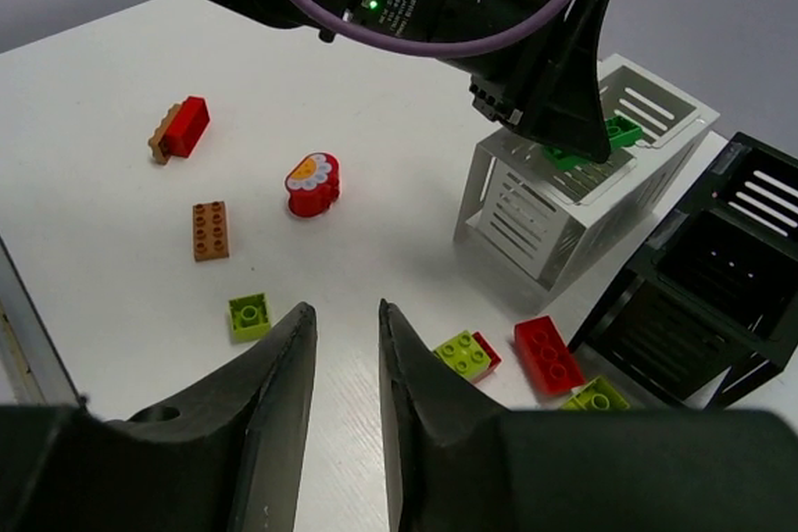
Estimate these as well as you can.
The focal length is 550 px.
[request] To land on the white box seen at (546, 220), should the green brick seen at (250, 316) move up or down on screen?
[reply] Up.
[request] Keeping the white box seen at (546, 220) where it is, which way must the green brick seen at (250, 316) be moved to reach it, right or left?
[reply] Right.
